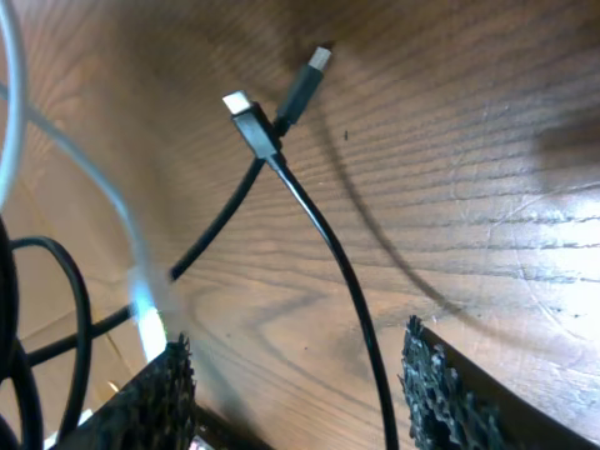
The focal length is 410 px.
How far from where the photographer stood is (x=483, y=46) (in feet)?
0.34

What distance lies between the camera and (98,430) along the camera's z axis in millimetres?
59

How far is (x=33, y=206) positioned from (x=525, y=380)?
0.88 metres

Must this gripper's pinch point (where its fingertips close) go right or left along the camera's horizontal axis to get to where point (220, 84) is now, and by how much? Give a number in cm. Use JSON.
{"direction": "left", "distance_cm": 3.3}

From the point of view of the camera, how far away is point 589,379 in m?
0.13

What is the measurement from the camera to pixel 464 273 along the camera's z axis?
0.459ft

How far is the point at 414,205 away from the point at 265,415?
0.28m

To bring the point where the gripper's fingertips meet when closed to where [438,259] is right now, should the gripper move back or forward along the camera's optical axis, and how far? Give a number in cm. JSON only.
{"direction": "forward", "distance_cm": 5.0}

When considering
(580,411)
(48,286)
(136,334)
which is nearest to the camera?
(580,411)

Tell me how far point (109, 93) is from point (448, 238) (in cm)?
25.2

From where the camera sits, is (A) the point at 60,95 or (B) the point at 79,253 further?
(B) the point at 79,253

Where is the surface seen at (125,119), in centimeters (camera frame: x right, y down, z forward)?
(-12.3, -7.5, 28.1)

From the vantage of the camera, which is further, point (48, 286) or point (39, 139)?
point (48, 286)

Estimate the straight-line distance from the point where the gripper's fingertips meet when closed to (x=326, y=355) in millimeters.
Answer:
144

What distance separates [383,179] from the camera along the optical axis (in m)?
0.14

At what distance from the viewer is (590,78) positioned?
92mm

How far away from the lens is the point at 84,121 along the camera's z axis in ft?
1.14

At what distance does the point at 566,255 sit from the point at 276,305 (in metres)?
0.16

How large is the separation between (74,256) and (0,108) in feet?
0.88

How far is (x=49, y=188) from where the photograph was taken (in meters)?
0.59

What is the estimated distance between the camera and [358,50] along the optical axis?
129 mm

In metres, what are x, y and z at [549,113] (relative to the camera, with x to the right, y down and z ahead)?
(0.061, -0.027, 0.100)

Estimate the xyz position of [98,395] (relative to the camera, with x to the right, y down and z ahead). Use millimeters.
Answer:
(-429, 363, 841)

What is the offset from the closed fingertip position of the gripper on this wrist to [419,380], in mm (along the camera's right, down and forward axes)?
(26, -5, -18)

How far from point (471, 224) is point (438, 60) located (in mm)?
50

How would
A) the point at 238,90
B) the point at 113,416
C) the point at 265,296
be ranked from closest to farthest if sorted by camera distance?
the point at 113,416
the point at 238,90
the point at 265,296
